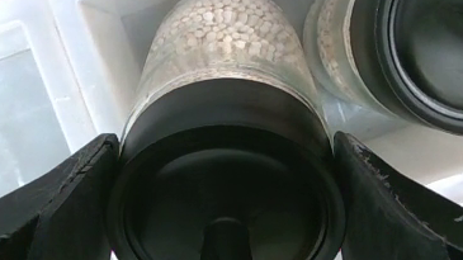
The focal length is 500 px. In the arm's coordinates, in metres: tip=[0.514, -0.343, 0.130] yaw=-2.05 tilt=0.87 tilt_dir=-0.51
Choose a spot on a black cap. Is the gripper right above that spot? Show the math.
Black cap: at (417, 62)
Going straight down, the gripper lands at: (226, 146)
Offset right in the picture ≈ 0.054 m
Offset up in the picture ≈ 0.025 m
Picture right, in the arm's axes = (cos(yaw), sin(yaw)) = (cos(-2.05), sin(-2.05)) = (-0.461, -0.887)
Picture up, in the arm's axes = (-sin(yaw), cos(yaw)) = (0.887, -0.461)
Move = offset right × picture right + offset up × picture up = 0.054 × (-0.461, -0.887) + 0.025 × (0.887, -0.461) = (-0.003, -0.059) m
New position = tip + move = (0.514, -0.343) + (-0.003, -0.059) = (0.511, -0.402) m
Length of the move = √((-0.003)² + (-0.059)²) = 0.059 m
Lined up (within 0.02 m)? 0.059 ≥ 0.02, so no
